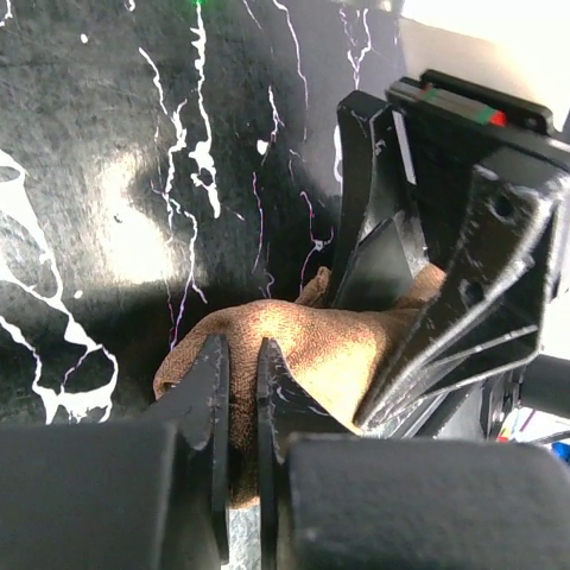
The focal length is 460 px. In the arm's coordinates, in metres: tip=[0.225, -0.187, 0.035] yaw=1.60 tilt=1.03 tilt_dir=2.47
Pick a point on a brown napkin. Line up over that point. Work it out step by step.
Brown napkin: at (333, 349)
Going straight down, the gripper lands at: (191, 333)
Error right in the image ≈ 0.029 m
Error up in the image ≈ -0.004 m
Image right, in the arm's axes = (cos(yaw), sin(yaw)) = (cos(1.60), sin(1.60)) = (-0.029, 1.000)
Image up, in the arm's axes = (-sin(yaw), cos(yaw)) = (-1.000, -0.029)
Move = error right · image right + error up · image up = 0.029 · (-0.029, 1.000) + (-0.004) · (-1.000, -0.029) = (0.003, 0.029) m
Target = tip + move = (0.225, -0.187) + (0.003, 0.029) = (0.228, -0.158) m
Distance to move = √(0.003² + 0.029²) = 0.029 m
Already lined up (within 0.02 m)? 0.029 ≥ 0.02, so no
